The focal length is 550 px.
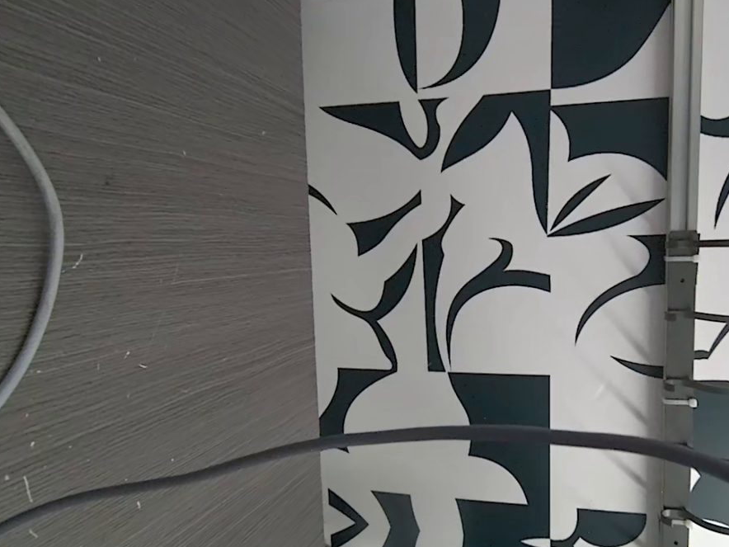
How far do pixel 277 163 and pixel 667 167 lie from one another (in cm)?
45.0

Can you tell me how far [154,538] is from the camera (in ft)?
1.488

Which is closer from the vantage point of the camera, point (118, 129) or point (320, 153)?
point (118, 129)

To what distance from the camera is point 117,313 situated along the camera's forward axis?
0.435 m

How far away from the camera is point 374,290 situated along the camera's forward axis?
0.764 metres

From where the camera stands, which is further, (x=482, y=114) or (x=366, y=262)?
(x=366, y=262)

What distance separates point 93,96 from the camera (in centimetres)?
42.6

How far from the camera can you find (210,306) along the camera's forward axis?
0.533 metres

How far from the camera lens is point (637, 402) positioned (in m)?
0.637

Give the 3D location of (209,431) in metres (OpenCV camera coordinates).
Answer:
(-0.139, 0.138, 0.525)

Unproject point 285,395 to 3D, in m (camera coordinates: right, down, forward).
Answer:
(-0.086, 0.135, 0.653)

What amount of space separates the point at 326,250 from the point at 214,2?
1.037 feet

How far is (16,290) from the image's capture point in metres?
0.364

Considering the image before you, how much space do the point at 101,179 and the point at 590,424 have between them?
0.578m

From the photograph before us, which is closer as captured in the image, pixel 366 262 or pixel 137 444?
pixel 137 444

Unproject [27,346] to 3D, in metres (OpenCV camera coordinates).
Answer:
(-0.199, 0.044, 0.365)

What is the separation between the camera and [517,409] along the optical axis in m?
0.695

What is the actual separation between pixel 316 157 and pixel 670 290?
1.587 feet

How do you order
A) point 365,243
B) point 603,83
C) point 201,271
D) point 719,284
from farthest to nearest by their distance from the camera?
point 365,243
point 603,83
point 719,284
point 201,271

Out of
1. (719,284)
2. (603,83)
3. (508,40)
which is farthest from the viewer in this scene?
(508,40)

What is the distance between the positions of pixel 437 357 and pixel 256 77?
0.380 meters

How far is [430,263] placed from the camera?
732 millimetres

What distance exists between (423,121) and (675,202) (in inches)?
12.68
